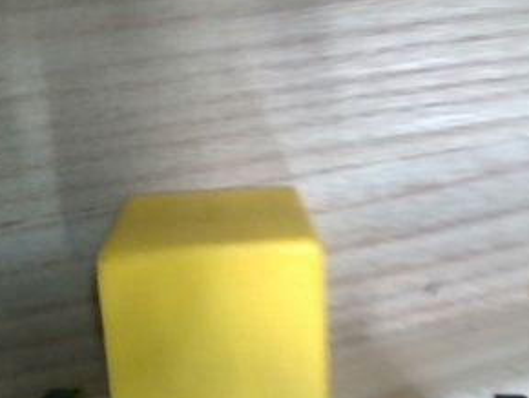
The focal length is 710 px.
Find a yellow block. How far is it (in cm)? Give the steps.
Pixel: (210, 276)
Opposite edges: (104, 329), (325, 308)
Size in the image = √((325 − 104)² + (329 − 308)²) = 222 px
Physical size ≈ 4.8 cm
Distance = focal length × physical size / size in the image = 710 × 4.8 / 222 = 15.4 cm
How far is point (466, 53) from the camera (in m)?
0.203
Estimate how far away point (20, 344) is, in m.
0.197
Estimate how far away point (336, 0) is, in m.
0.193
